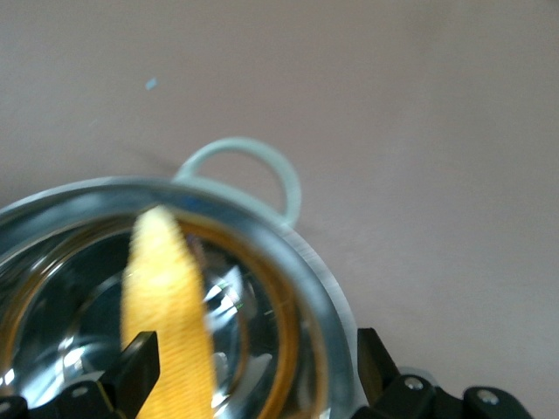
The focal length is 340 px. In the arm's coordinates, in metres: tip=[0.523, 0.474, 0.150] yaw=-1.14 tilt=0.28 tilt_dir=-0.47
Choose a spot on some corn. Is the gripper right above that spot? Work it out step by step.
Corn: at (165, 297)
Going straight down, the gripper lands at: (238, 296)
Gap right in the image ≈ -0.046 m
Gap up in the image ≈ 0.015 m
Image right, in the arm's axes = (cos(yaw), sin(yaw)) = (cos(-1.14), sin(-1.14)) = (0.418, -0.909)
Image up, in the arm's axes = (-sin(yaw), cos(yaw)) = (0.909, 0.418)
Move = gap right * image right + gap up * image up = -0.046 * (0.418, -0.909) + 0.015 * (0.909, 0.418) = (-0.006, 0.048) m
Target = tip + move = (0.523, 0.474) + (-0.006, 0.048) = (0.517, 0.522) m
Length of the move = sqrt((-0.006)^2 + 0.048^2) = 0.048 m
Lined up (within 0.02 m)? 0.048 >= 0.02, so no
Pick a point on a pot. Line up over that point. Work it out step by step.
Pot: at (301, 262)
Going straight down, the gripper lands at: (238, 296)
Gap right in the image ≈ 0.028 m
Gap up in the image ≈ 0.032 m
Image right, in the arm's axes = (cos(yaw), sin(yaw)) = (cos(-1.14), sin(-1.14)) = (0.418, -0.909)
Image up, in the arm's axes = (-sin(yaw), cos(yaw)) = (0.909, 0.418)
Move = gap right * image right + gap up * image up = 0.028 * (0.418, -0.909) + 0.032 * (0.909, 0.418) = (0.041, -0.012) m
Target = tip + move = (0.523, 0.474) + (0.041, -0.012) = (0.564, 0.462) m
Length of the move = sqrt(0.041^2 + (-0.012)^2) = 0.043 m
Lined up already (within 0.02 m)? 0.043 >= 0.02, so no
